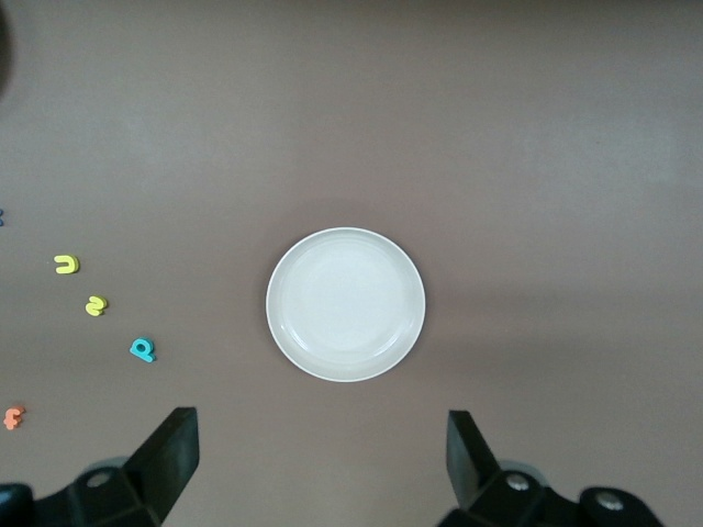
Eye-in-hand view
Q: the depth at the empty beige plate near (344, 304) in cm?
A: Looks like 54.9 centimetres.
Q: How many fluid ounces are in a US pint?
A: There are 16 US fluid ounces in a US pint.
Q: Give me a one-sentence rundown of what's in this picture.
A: A round white plate sits on a plain greyish surface with a few small colourful letter-like pieces off to the left and two black gripper fingers at the bottom edge.
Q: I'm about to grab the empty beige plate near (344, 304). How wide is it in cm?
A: Looks like 19.9 centimetres.
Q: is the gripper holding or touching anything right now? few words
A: No, nothing
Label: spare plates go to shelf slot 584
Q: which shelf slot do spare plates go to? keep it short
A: Slot 584
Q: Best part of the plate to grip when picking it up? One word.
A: Rim
